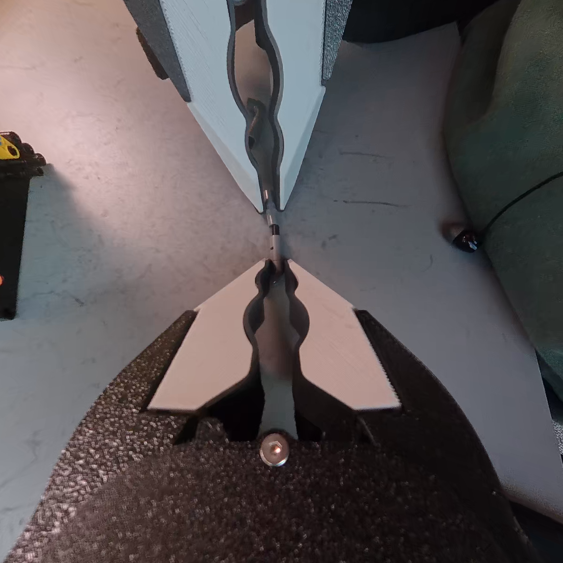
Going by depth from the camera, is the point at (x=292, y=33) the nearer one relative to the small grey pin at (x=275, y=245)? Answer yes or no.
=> Yes.
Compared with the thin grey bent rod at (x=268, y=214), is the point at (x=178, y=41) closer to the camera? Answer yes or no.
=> Yes.
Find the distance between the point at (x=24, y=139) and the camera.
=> It's 17 cm away.
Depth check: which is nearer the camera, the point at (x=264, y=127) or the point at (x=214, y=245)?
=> That's the point at (x=214, y=245).
